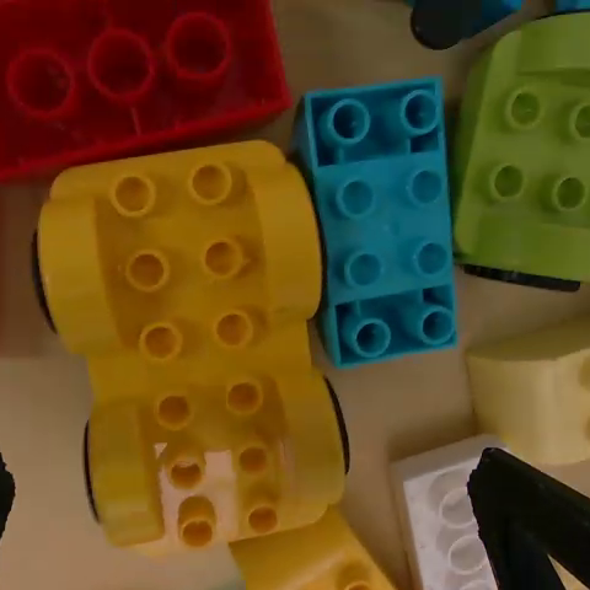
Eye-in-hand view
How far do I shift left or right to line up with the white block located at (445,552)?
right: 6.1 cm
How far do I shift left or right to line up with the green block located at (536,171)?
right: 7.0 cm
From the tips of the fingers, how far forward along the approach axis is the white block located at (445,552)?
2.3 cm
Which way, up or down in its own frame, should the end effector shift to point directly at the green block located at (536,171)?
up
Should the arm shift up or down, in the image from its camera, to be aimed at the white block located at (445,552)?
down
